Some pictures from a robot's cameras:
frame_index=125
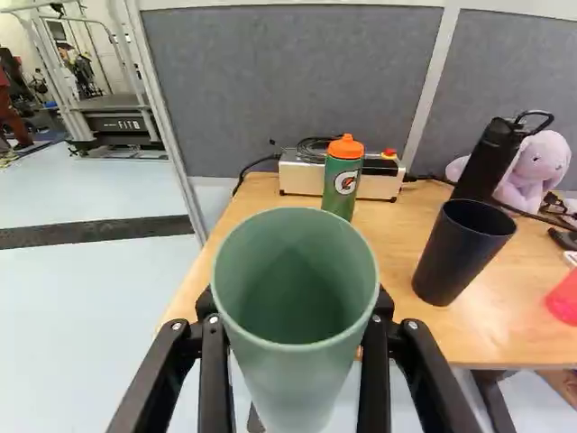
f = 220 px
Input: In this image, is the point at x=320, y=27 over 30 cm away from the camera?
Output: Yes.
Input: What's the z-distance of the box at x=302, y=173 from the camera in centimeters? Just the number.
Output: 62.1
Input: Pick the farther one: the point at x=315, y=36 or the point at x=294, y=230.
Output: point at x=315, y=36
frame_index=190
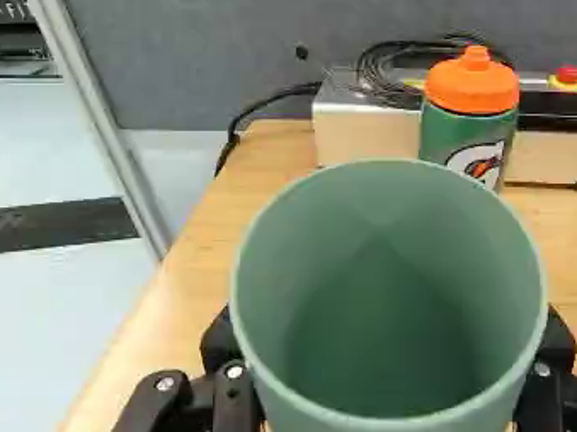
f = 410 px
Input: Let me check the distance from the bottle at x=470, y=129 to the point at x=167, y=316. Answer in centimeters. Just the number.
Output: 31.6
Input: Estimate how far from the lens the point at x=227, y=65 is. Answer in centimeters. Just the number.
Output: 69.5
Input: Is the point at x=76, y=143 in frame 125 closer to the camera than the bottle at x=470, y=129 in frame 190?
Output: No.
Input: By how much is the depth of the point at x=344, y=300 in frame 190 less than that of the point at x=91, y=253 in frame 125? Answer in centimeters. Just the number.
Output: 121.2
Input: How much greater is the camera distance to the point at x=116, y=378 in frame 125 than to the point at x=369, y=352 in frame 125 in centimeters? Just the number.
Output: 71.2
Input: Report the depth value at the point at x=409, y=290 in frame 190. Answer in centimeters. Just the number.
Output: 14.8
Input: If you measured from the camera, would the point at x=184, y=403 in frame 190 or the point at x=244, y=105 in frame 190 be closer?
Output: point at x=184, y=403 in frame 190
